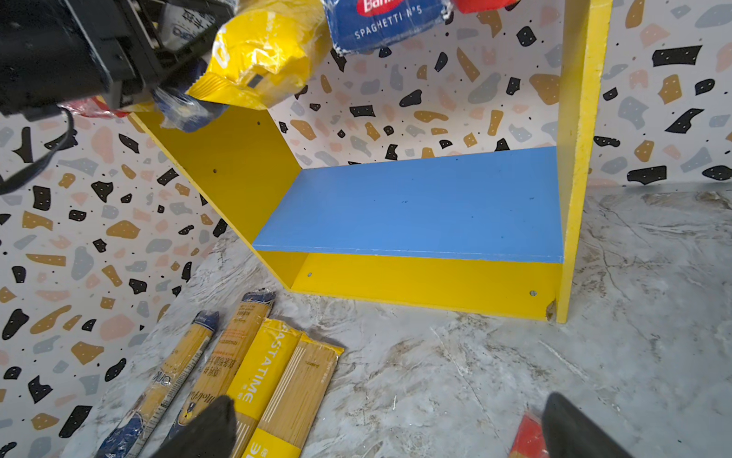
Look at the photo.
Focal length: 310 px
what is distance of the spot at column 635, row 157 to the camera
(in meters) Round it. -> about 0.51 meters
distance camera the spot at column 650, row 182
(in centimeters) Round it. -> about 52 centimeters
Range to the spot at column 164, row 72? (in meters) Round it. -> about 0.22 meters
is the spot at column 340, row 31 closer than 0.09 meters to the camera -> no
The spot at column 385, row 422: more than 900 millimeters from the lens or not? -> no
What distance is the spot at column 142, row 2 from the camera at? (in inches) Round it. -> about 9 inches
